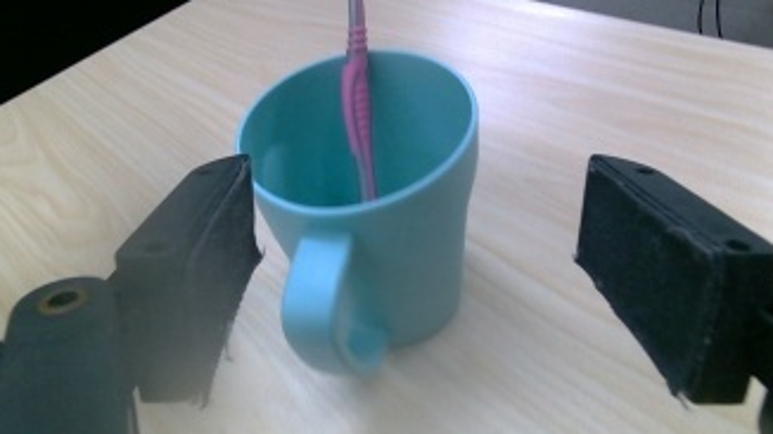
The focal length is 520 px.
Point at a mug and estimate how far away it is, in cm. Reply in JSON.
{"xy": [373, 250], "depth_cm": 16.3}
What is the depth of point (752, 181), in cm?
25.6
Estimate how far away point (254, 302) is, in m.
0.254
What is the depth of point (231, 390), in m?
0.222
